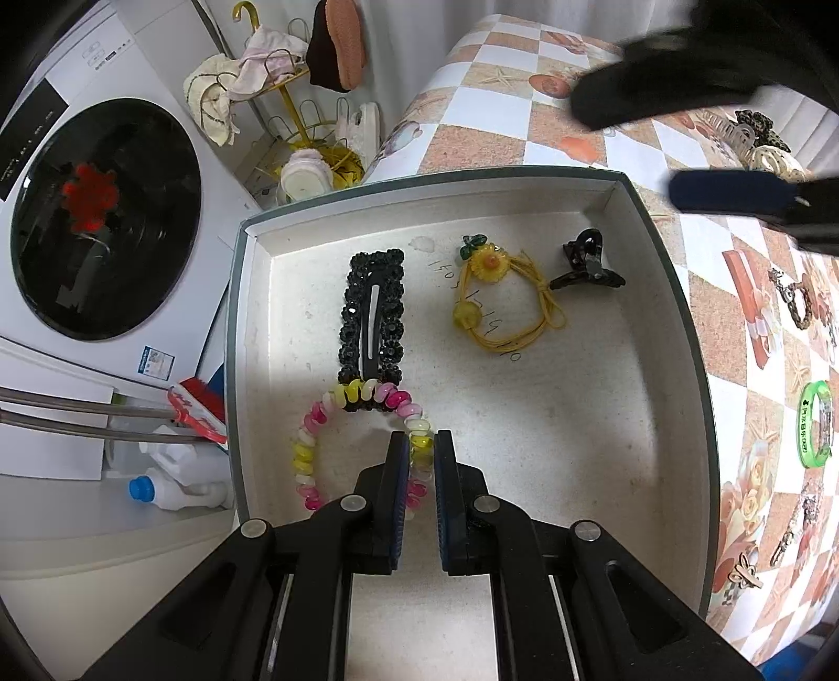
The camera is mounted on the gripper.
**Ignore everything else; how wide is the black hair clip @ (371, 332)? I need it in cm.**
Approx. 2.8 cm

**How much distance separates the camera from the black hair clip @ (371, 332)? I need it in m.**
Approx. 0.145 m

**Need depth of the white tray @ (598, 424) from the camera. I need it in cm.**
Approx. 13.6 cm

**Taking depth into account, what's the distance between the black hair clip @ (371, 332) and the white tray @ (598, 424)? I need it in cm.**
Approx. 11.6 cm

